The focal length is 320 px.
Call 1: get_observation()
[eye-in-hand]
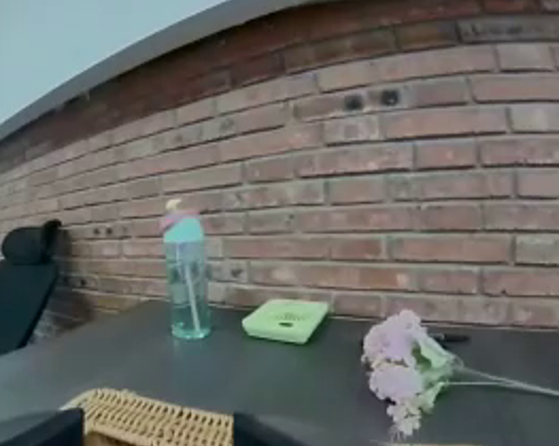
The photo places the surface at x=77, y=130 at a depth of 93.2 centimeters.
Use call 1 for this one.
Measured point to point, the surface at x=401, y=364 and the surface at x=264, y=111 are 57.7 centimeters apart.
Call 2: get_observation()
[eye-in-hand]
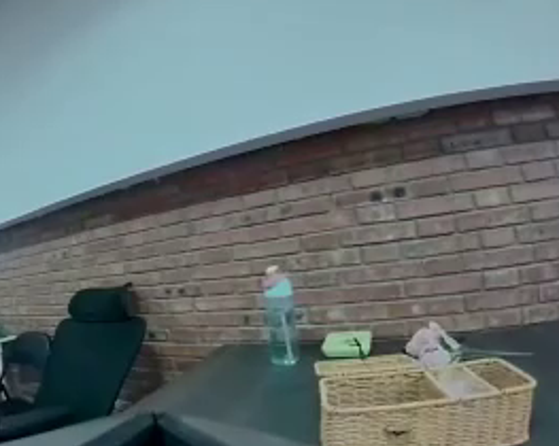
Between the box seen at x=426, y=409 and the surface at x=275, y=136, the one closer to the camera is the box seen at x=426, y=409.
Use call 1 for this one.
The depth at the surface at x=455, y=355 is 49.9 centimeters.
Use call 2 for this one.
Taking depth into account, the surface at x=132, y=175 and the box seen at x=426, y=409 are 112.1 centimeters apart.
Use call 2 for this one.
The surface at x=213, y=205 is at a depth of 118.4 centimeters.
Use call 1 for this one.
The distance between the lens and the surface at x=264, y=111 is 73.9 centimeters.
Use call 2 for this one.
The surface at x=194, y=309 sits 116.9 centimeters from the camera.
